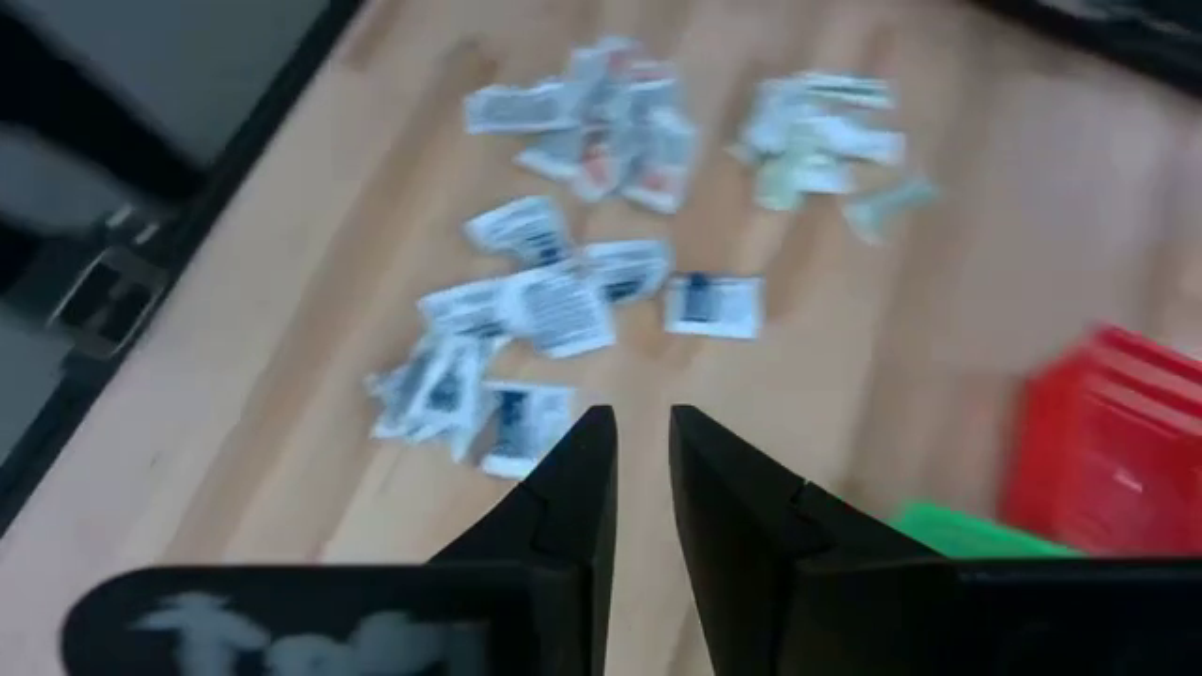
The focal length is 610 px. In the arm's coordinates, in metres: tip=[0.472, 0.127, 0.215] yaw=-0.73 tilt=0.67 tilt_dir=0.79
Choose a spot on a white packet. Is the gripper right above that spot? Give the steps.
White packet: at (710, 303)
Spot straight below the gripper: (600, 498)
Offset right in the image ≈ 0.063 m
Offset up in the image ≈ 0.107 m
Image right, in the arm's axes = (cos(yaw), sin(yaw)) = (cos(-0.73), sin(-0.73)) = (0.745, -0.667)
Image up, in the arm's axes = (-sin(yaw), cos(yaw)) = (0.667, 0.745)
Move = offset right × image right + offset up × image up = 0.063 × (0.745, -0.667) + 0.107 × (0.667, 0.745) = (0.118, 0.038) m
Target = tip + move = (0.472, 0.127) + (0.118, 0.038) = (0.590, 0.165) m
Length of the move = √(0.118² + 0.038²) = 0.124 m
Lined up (within 0.02 m)? 0.124 ≥ 0.02, so no
